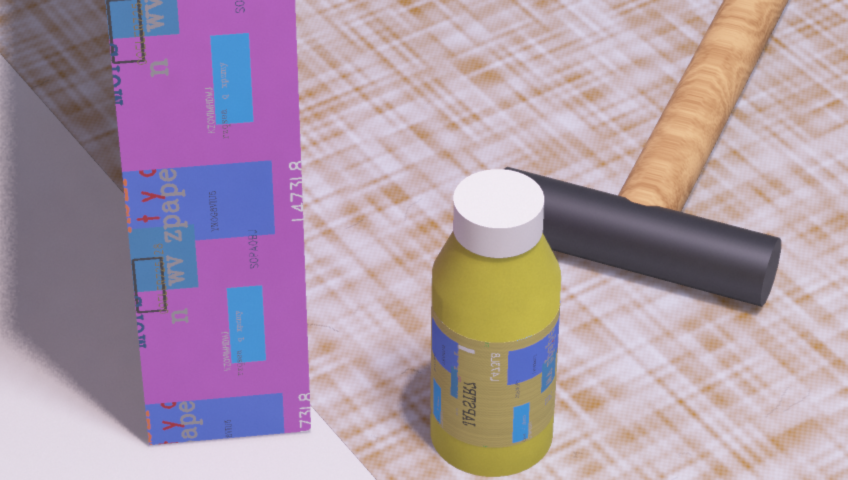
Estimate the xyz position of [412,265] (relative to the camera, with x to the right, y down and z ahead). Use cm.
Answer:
(-0.4, 1.0, 98.2)

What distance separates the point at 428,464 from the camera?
2.963ft

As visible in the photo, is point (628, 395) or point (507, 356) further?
point (628, 395)

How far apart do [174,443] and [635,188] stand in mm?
206

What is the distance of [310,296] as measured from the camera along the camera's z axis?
969 mm

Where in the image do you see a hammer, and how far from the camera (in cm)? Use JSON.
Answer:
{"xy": [670, 176], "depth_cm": 98.5}

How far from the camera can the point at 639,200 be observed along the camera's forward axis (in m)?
0.972

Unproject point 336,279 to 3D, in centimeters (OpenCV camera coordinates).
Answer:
(-3.4, 1.5, 97.6)

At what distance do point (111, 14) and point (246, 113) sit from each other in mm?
58

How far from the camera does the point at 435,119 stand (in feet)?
3.443

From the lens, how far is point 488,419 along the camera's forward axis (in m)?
0.879

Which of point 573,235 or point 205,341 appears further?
point 573,235

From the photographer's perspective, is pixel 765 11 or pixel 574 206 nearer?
pixel 574 206

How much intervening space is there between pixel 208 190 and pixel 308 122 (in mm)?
217

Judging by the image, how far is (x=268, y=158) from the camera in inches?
32.61

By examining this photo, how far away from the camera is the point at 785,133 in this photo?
1043mm

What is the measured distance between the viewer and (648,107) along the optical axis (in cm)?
105.6

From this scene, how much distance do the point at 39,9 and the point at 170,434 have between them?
27.3 centimetres
